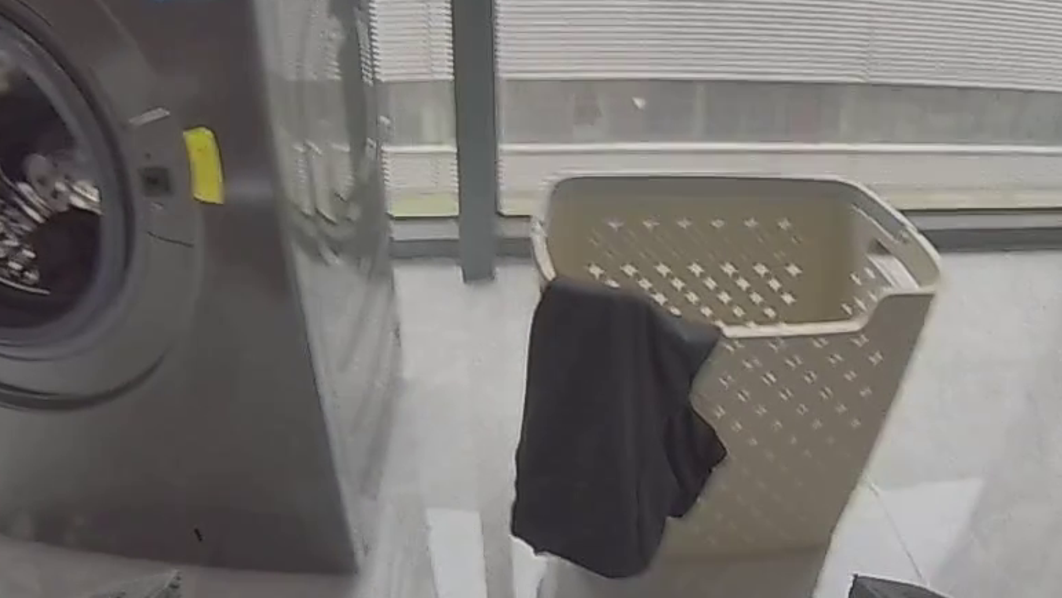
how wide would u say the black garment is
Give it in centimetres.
18.0 centimeters
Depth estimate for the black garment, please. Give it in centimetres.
57.5 centimeters
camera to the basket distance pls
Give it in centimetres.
81.9 centimeters
